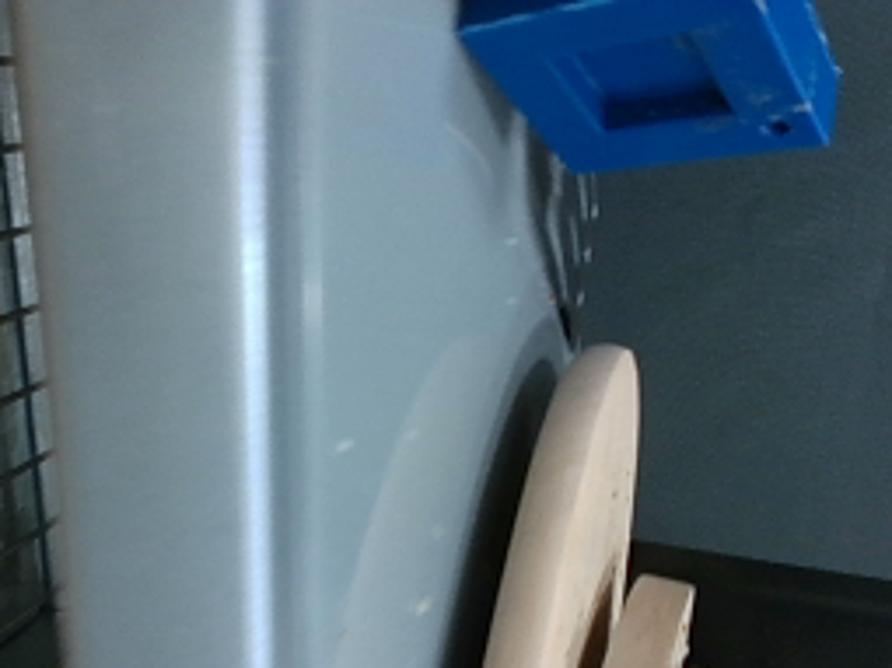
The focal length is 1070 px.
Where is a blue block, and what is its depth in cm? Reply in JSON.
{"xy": [624, 82], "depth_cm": 15.4}
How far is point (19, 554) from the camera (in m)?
0.322
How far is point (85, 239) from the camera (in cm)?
10.8
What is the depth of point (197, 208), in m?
0.106
